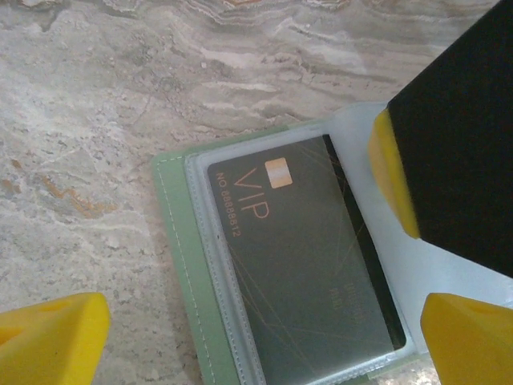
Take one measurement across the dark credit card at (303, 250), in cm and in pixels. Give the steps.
Physical size ≈ 8.6 cm
Endpoints: (275, 148), (338, 371)
Apparent size = √((338 - 275)² + (371 - 148)²) = 232 px
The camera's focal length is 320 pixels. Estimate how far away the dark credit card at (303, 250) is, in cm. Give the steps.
Distance from the camera = focal length × physical size / apparent size = 320 × 8.6 / 232 = 11.9 cm
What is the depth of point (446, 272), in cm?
12.1
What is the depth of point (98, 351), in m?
0.089
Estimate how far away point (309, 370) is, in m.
0.111
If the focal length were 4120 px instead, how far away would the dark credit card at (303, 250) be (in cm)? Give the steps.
Distance from the camera = focal length × physical size / apparent size = 4120 × 8.6 / 232 = 152.7 cm
